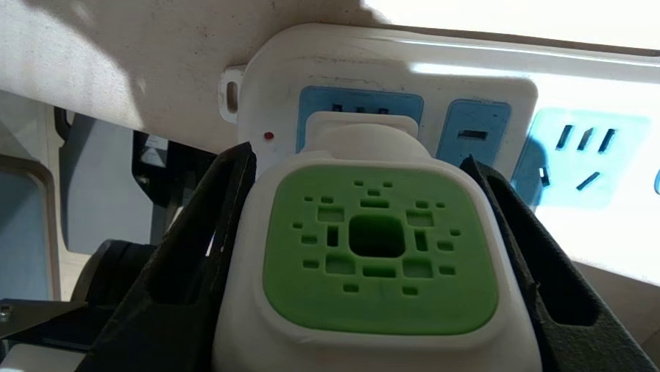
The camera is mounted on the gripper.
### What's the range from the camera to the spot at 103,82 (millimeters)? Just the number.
189

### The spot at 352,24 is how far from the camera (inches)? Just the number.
6.7

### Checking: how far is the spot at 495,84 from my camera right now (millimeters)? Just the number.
150

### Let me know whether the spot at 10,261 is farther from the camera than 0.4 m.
yes

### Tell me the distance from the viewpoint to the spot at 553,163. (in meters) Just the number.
0.167

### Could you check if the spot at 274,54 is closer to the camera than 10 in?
yes

